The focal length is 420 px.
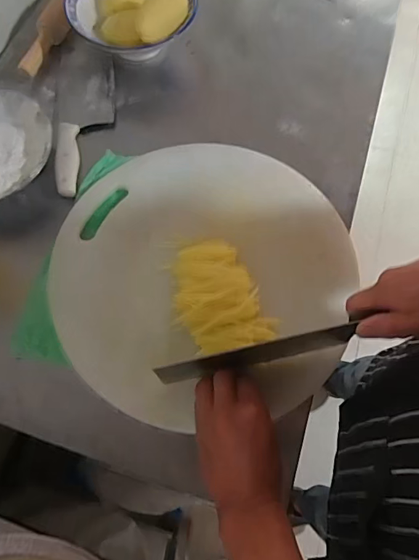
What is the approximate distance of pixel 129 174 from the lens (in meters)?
0.57

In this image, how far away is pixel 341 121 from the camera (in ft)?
2.10

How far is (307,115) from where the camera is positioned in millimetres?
646

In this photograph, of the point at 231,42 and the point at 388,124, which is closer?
the point at 231,42

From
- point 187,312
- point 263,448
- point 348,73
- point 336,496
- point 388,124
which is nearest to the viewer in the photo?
point 263,448

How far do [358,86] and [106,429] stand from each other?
62.0 centimetres

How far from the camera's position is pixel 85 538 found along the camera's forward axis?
2.666ft

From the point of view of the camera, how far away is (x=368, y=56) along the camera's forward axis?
2.269ft

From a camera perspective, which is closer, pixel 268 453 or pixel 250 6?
pixel 268 453

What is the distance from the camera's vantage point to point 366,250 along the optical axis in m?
1.75

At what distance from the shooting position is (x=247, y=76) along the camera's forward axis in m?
0.67

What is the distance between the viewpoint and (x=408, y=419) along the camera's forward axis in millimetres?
388

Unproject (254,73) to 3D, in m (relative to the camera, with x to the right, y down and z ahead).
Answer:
(0.072, -0.334, 0.677)

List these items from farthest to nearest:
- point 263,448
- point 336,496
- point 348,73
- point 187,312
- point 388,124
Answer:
point 388,124 → point 348,73 → point 336,496 → point 187,312 → point 263,448

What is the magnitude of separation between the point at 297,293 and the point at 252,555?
0.27 m

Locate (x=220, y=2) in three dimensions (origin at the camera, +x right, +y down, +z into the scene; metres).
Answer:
(0.018, -0.481, 0.719)

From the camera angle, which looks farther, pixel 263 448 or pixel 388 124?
pixel 388 124

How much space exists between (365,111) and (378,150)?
1128 mm

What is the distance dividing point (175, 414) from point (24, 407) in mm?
168

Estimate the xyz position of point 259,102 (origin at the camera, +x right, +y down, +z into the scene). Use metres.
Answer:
(0.076, -0.272, 0.641)

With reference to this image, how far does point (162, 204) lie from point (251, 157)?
0.14 m

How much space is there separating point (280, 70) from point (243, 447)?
0.58 m

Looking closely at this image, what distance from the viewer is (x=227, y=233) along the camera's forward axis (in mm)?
537
